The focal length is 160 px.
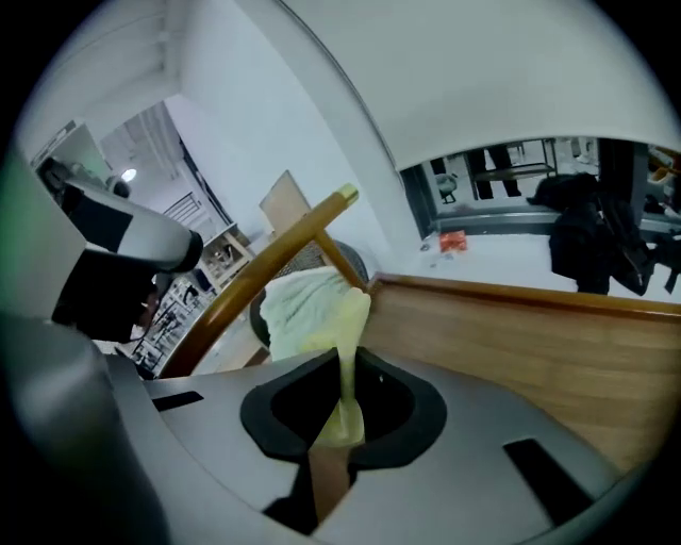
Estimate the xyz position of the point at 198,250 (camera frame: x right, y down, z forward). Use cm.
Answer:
(-8.5, -1.2, 7.2)

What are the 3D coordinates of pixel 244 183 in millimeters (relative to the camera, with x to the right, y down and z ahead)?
(-802, -677, 1028)

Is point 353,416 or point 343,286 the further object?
point 343,286

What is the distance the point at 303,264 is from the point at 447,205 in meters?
0.959

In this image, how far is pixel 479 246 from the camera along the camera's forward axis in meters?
0.532

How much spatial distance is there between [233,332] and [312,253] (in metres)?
1.362

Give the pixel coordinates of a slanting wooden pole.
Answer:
(267, 257)

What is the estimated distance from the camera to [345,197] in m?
0.194

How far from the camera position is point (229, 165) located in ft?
3.231

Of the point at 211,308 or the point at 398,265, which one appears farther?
the point at 398,265

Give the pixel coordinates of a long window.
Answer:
[511, 182]

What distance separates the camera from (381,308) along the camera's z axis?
0.654 ft

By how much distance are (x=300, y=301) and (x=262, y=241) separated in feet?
3.739

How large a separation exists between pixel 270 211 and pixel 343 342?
1173mm

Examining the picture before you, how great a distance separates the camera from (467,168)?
0.971 metres

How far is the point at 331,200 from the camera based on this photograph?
0.614 feet

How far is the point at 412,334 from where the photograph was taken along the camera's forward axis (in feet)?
0.499

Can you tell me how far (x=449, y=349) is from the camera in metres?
0.120

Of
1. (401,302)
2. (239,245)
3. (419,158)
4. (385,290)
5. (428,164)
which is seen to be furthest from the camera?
(239,245)

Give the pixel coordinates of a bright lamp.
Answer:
[129,174]
